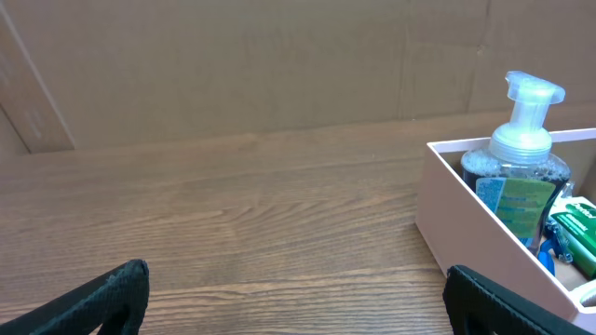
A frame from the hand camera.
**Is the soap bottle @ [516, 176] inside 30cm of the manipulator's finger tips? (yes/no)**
yes

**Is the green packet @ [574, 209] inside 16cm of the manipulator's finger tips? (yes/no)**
no

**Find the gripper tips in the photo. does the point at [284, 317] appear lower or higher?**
lower

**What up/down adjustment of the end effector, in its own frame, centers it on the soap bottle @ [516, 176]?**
down: 4.3cm

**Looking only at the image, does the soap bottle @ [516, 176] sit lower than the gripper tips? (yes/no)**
no

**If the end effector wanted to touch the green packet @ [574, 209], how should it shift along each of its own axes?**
right: 28.1cm; down: 10.0cm; forward: 18.6cm

